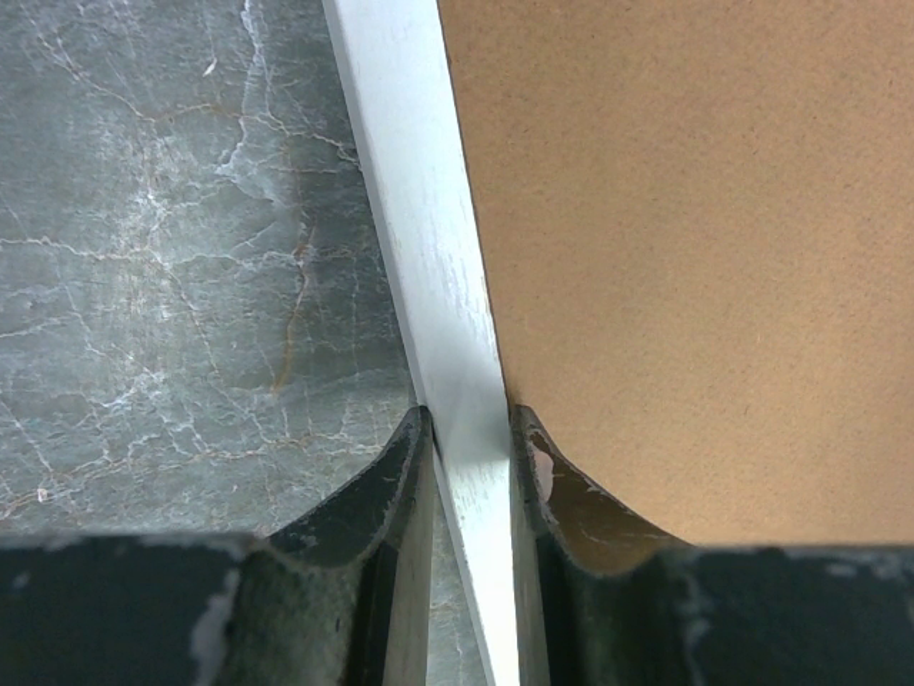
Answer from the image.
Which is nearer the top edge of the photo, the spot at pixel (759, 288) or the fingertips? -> the spot at pixel (759, 288)
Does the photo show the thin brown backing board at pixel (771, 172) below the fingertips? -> no
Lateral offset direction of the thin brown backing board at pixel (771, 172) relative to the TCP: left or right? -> right
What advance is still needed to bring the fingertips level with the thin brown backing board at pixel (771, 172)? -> approx. 4.5 centimeters
